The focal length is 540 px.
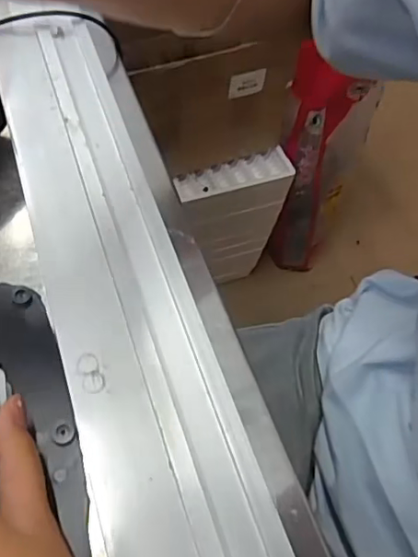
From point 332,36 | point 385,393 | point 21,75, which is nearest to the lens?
point 332,36

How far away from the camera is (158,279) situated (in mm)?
309

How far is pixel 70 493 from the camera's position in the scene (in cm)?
26.4

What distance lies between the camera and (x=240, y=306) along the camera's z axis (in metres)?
1.214

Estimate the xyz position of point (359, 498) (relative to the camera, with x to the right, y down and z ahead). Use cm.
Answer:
(9.9, 14.7, 38.7)

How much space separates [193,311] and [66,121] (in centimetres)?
16.0

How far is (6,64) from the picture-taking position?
0.359 metres

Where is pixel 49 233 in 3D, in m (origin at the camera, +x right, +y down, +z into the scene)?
(-0.102, -0.029, 0.333)

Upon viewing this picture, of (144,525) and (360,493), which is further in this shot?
(360,493)

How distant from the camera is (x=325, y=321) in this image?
0.502 metres

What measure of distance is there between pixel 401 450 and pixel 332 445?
4.7 centimetres

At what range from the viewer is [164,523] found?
246 mm

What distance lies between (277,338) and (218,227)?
54.3cm

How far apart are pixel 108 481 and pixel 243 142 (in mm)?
804

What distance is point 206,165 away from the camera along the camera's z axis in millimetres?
971

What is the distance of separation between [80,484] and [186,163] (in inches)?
29.42

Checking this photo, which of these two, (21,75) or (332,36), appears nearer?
(332,36)

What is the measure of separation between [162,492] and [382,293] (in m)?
0.287

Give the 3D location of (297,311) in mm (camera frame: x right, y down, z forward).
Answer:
(189, 69, 1227)

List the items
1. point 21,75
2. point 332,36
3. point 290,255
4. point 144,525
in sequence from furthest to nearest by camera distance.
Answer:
point 290,255
point 21,75
point 332,36
point 144,525

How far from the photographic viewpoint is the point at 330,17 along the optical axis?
293 mm

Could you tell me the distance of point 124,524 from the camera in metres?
0.245
